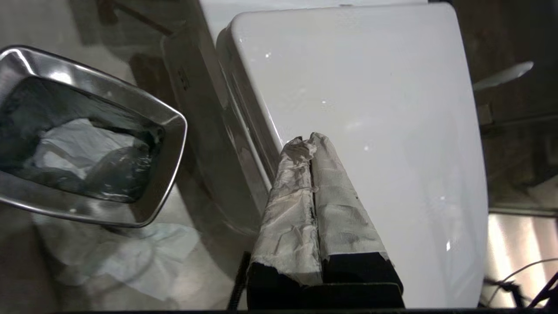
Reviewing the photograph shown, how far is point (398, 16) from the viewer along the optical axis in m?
0.406

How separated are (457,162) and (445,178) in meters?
0.043

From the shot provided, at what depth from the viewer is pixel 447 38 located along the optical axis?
1.513ft

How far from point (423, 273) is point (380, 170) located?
16.4 centimetres

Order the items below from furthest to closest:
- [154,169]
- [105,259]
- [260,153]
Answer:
1. [105,259]
2. [154,169]
3. [260,153]

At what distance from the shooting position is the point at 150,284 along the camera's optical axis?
64.4 centimetres

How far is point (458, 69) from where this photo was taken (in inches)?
18.43

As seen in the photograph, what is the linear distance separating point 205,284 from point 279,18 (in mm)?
626

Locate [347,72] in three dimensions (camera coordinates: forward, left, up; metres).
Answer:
(0.346, -0.083, 0.107)

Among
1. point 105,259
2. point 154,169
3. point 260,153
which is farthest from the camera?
point 105,259

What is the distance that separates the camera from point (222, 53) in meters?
0.286

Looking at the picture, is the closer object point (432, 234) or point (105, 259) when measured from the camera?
point (432, 234)

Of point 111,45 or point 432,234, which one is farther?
point 111,45

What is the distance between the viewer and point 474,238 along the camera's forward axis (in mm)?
459

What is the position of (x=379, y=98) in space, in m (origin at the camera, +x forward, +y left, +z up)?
(0.368, -0.129, 0.080)

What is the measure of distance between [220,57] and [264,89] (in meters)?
0.055

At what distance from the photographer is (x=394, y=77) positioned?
1.271 ft

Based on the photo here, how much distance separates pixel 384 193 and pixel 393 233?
0.179ft

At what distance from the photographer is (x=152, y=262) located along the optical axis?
2.129 ft

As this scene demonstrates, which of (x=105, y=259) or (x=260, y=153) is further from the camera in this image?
(x=105, y=259)

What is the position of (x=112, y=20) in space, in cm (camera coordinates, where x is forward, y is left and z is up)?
(66.9, 39.4, 32.9)

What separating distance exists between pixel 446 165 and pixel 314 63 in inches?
10.60

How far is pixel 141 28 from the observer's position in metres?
0.692
